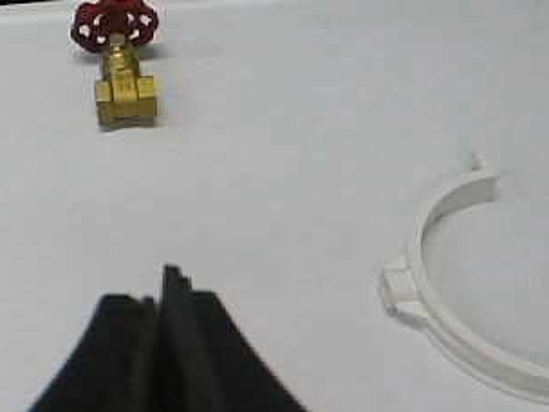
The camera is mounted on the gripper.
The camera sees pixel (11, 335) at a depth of 400 mm.
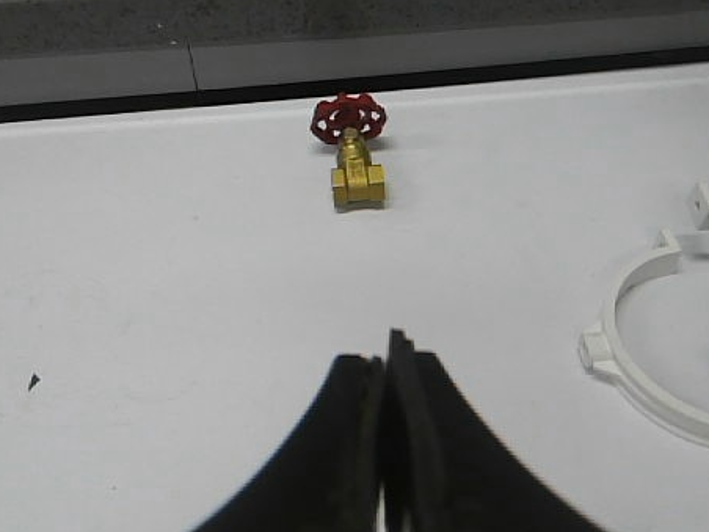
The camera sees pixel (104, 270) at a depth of 471 mm.
